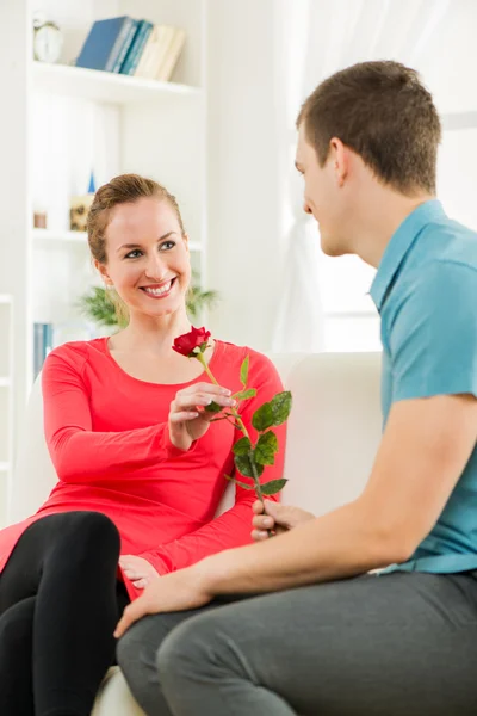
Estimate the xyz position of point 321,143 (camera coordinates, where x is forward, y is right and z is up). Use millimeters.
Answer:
(1539, 112, 288)

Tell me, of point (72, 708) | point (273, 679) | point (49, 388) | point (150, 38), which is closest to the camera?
point (273, 679)

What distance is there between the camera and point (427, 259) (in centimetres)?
143

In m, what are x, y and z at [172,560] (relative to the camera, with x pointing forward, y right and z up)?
(2.09, -0.12, -0.37)

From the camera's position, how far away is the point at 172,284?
239 cm

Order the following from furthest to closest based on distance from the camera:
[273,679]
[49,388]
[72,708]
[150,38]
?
1. [150,38]
2. [49,388]
3. [72,708]
4. [273,679]

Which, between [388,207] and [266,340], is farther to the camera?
[266,340]

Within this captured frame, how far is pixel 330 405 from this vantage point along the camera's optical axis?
7.52 feet

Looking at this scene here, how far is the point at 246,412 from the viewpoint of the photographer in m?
2.25

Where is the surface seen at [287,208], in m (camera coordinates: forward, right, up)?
(4.71, 0.20, 0.62)

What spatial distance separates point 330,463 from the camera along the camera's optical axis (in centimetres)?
224

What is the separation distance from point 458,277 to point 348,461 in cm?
88

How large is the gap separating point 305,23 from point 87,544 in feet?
10.8

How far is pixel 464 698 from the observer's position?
138 centimetres

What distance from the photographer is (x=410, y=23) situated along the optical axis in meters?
4.21

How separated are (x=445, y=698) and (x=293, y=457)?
963 mm

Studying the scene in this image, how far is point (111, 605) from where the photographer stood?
181 cm

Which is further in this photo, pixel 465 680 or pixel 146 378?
pixel 146 378

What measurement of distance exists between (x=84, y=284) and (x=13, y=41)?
41.7 inches

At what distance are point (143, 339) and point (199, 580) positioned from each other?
0.97 metres

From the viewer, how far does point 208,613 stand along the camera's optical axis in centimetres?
138

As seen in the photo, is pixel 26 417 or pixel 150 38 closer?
pixel 26 417

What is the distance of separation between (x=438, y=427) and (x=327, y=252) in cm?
38
